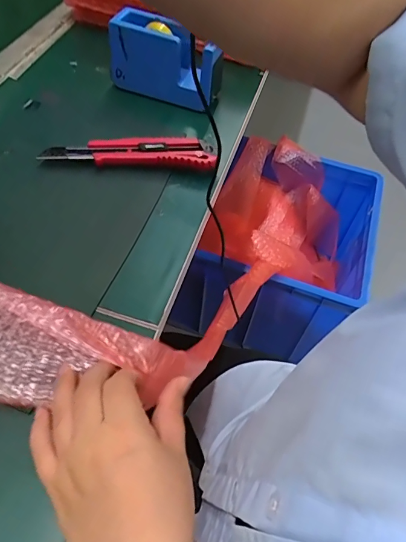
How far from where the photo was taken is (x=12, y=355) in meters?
0.310

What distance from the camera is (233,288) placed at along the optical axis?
714 mm

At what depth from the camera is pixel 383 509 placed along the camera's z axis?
0.544 ft

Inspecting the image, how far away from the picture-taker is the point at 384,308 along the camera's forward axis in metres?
0.238

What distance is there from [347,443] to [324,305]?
0.677 metres

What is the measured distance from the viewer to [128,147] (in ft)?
1.437

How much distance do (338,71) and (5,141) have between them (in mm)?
353

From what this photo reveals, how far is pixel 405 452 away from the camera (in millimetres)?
166

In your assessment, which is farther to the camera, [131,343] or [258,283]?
[258,283]

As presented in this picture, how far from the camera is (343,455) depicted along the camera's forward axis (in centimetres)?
18.5

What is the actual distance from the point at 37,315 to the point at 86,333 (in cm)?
3.7

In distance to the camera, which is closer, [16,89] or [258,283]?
[16,89]

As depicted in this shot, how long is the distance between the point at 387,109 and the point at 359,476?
7.56 inches

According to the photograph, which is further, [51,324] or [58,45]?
[58,45]

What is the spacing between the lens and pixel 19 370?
0.304m

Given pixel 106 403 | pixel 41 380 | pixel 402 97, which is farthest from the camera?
pixel 41 380

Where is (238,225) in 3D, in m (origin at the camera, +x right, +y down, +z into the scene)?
(0.090, -0.113, 1.022)

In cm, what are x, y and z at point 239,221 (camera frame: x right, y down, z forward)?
(9.2, -12.5, 103.3)

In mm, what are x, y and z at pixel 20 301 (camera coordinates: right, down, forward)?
(-135, 22, 311)

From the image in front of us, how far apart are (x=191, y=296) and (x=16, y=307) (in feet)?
2.250

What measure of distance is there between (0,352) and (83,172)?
203 millimetres

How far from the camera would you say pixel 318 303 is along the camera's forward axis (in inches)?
33.81

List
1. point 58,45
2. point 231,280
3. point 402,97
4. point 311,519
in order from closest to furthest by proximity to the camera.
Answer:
1. point 311,519
2. point 402,97
3. point 58,45
4. point 231,280
